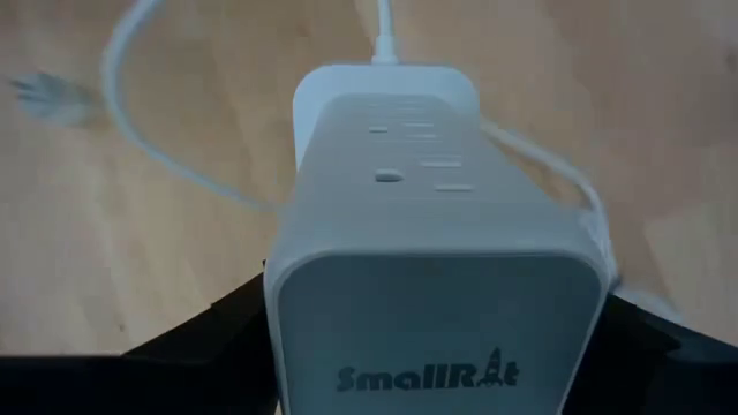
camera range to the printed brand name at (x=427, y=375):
7 cm
